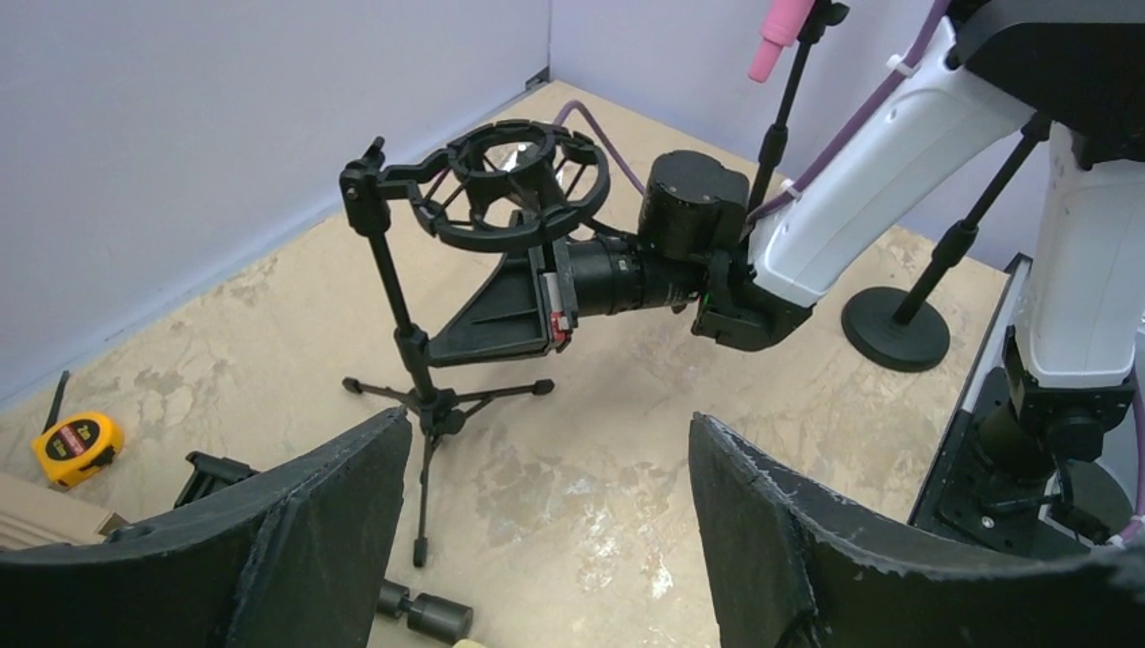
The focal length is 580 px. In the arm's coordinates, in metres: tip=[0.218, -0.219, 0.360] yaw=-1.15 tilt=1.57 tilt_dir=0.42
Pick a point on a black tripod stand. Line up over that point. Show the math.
Black tripod stand: at (431, 401)
Where the gripper would land: below the image
Gap right in the image ~ -0.107 m
Gap up in the image ~ 0.177 m
Image right, in the arm's axes = (cos(yaw), sin(yaw)) = (cos(-1.15), sin(-1.15)) = (0.408, -0.913)
Image up, in the arm's axes = (-sin(yaw), cos(yaw)) = (0.913, 0.408)
Move = gap right * image right + gap up * image up = -0.107 * (0.408, -0.913) + 0.177 * (0.913, 0.408) = (0.118, 0.170) m
Goal = tip + move = (0.218, -0.219) + (0.118, 0.170) = (0.336, -0.049) m
Length of the move = sqrt(0.118**2 + 0.170**2) = 0.207 m
Lined up before moving (within 0.02 m)? 0.207 >= 0.02, so no
